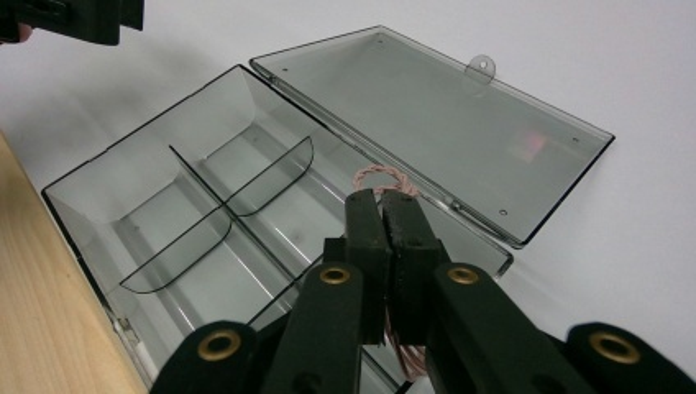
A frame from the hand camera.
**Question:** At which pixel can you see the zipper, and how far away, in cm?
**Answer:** This photo doesn't show any zipper.

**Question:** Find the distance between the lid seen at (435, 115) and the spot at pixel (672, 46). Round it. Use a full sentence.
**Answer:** The segment joining the lid seen at (435, 115) and the spot at pixel (672, 46) has a length of 17 cm.

